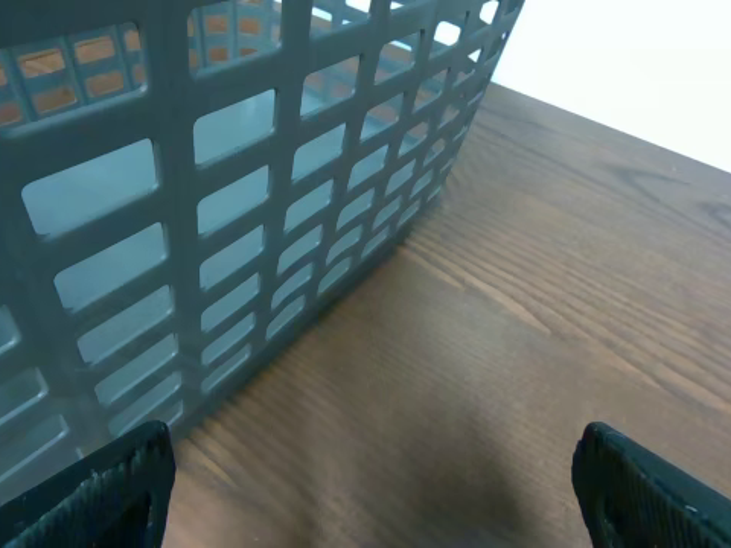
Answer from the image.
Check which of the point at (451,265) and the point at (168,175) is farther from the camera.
The point at (451,265)
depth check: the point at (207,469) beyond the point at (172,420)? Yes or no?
Yes
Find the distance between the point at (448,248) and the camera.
35.6 cm
